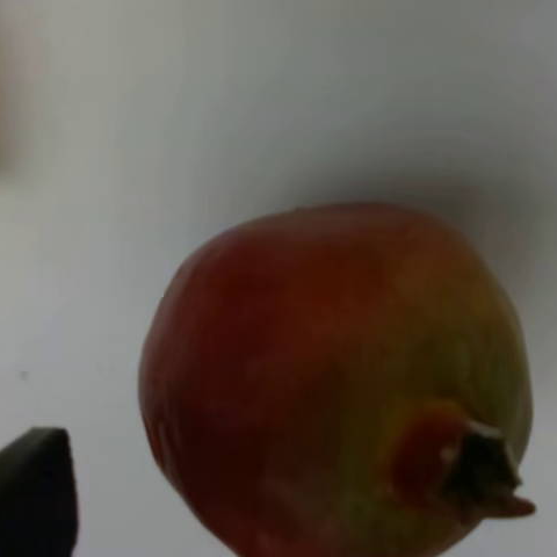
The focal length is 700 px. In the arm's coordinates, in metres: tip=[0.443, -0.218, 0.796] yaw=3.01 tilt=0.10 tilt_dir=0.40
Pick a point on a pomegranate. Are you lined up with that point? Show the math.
Pomegranate: pixel (335, 371)
Spot straight below the gripper: (337, 462)
Error right in the image ≈ 0.000 m
Error up in the image ≈ 0.020 m
Image right, in the arm's axes = (cos(yaw), sin(yaw)) = (cos(3.01), sin(3.01)) = (-0.991, 0.131)
Image up, in the arm's axes = (-sin(yaw), cos(yaw)) = (-0.131, -0.991)
Move = error right × image right + error up × image up = 0.000 × (-0.991, 0.131) + 0.020 × (-0.131, -0.991) = (-0.003, -0.020) m
Target = tip + move = (0.443, -0.218) + (-0.003, -0.020) = (0.440, -0.238) m
Length of the move = √((-0.003)² + (-0.020)²) = 0.02022 m
Lined up (within 0.02 m)? 0.02022 ≥ 0.02, so no
